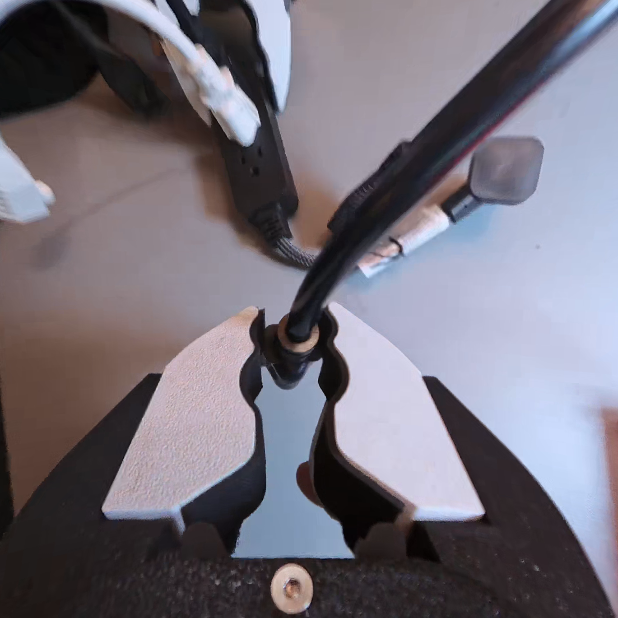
Tell me which of the spot at pixel (101, 351) and the spot at pixel (15, 149) is more distant from the lens.
Answer:
The spot at pixel (15, 149).
Of the two, the spot at pixel (114, 469) and the spot at pixel (48, 439), which is closest to the camera?
Answer:
The spot at pixel (114, 469).
what is distance of the spot at pixel (292, 205) to the camera
Use centimetres.
Answer:
24.9 cm.
Check whether the distance from the camera to the spot at pixel (211, 140) exceeds 70 cm.
Answer:
No.
What is the distance between the spot at pixel (292, 205) and the spot at pixel (101, 351), measured point to point? Use centimetres.
Answer:
17.0 cm.
How far does the spot at pixel (244, 73) lie from the point of view of this shot? Use centimetres.
Answer:
26.7 cm.
Find the distance between the spot at pixel (244, 73) and the spot at pixel (114, 469). Use centimetres.
Answer:
28.2 cm.
